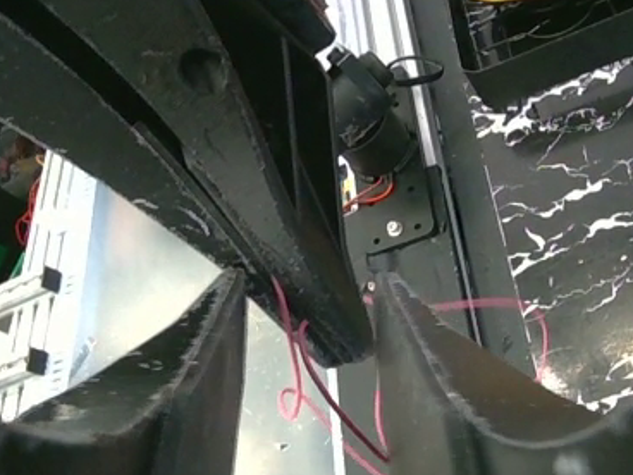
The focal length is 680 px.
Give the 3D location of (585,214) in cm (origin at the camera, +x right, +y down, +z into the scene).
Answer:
(20.8, -1.8, 51.8)

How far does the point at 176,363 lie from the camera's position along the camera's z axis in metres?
0.091

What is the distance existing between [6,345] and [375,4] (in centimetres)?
61.4

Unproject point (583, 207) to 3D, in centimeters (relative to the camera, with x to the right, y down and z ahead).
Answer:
(20.8, -2.4, 52.2)

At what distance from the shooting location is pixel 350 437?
0.545 metres

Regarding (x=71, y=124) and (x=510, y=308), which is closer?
(x=71, y=124)

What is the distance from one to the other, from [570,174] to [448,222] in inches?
4.22

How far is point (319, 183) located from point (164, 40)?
0.188 ft

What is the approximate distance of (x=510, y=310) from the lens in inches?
20.63

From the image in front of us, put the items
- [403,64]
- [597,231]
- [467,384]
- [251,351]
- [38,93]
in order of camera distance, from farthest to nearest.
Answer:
[403,64]
[251,351]
[597,231]
[38,93]
[467,384]

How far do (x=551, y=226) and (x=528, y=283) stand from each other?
49 millimetres

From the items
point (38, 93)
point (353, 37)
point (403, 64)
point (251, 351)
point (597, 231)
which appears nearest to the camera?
point (38, 93)

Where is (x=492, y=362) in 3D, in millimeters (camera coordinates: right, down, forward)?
(24, 17, 93)

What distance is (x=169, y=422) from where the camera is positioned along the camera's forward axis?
6.9cm

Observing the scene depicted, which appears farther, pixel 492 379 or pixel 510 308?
pixel 510 308

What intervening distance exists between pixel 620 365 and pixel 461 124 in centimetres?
25.9

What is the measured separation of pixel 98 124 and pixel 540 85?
506 mm

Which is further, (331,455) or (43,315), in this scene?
(43,315)

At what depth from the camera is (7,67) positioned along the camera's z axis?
0.382 feet

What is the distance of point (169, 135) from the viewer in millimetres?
137

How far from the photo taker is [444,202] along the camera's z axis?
0.590 metres

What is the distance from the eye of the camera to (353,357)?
16.3 cm

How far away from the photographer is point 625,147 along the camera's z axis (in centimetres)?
52.3
